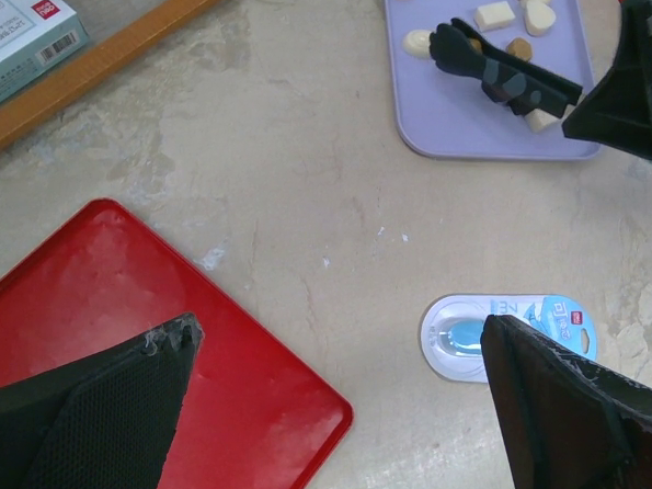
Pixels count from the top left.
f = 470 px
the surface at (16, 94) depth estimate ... 0.360 meters
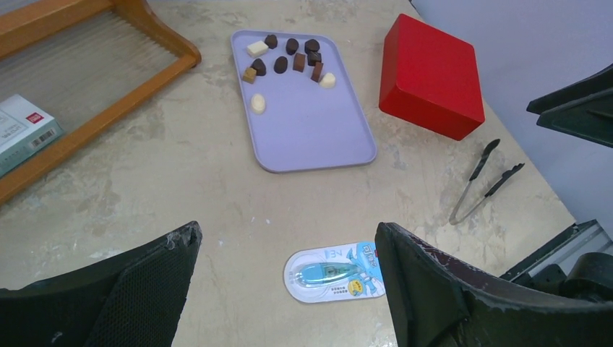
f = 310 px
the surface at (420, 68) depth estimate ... 0.610 meters
